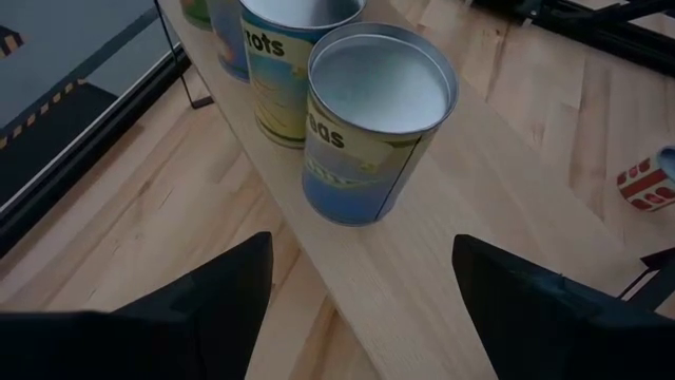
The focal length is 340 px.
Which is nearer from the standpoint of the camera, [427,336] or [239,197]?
[427,336]

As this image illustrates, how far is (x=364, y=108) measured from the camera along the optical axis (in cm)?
14.4

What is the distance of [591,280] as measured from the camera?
22.5 centimetres

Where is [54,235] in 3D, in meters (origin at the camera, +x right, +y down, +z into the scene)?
(-0.279, 0.042, 0.330)

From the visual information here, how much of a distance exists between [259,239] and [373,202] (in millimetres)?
107

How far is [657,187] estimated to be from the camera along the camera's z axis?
408 millimetres

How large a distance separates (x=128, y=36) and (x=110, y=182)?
1.667m

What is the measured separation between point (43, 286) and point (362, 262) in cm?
30.1

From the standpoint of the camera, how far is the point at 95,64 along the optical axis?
1.534 m

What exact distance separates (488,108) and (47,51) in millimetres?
2002

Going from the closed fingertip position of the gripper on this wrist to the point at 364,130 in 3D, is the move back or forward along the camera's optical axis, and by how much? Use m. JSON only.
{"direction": "forward", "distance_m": 0.030}

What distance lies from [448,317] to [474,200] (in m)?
0.087

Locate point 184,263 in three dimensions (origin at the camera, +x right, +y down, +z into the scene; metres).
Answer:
(-0.153, 0.069, 0.334)

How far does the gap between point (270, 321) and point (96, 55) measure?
1.798 meters

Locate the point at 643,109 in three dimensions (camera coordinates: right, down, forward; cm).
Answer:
(47.9, -13.2, 53.2)

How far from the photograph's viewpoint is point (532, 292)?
0.071 metres

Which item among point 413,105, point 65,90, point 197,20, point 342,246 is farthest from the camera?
point 65,90

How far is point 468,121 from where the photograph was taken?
28.0 centimetres

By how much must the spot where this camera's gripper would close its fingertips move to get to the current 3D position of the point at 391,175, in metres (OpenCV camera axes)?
(0.016, -0.028, 0.062)

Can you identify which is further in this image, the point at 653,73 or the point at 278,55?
the point at 653,73

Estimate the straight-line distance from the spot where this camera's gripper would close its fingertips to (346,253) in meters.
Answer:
0.105

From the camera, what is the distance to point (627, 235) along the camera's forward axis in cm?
41.8

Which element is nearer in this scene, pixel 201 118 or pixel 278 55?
pixel 278 55

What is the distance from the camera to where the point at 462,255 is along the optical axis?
0.102 metres

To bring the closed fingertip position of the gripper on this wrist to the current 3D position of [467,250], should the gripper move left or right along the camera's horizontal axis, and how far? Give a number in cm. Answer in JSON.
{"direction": "right", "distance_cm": 2.7}

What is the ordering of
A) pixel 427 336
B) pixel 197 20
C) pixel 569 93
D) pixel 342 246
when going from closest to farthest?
pixel 427 336 < pixel 342 246 < pixel 197 20 < pixel 569 93

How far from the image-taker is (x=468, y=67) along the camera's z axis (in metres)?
0.526
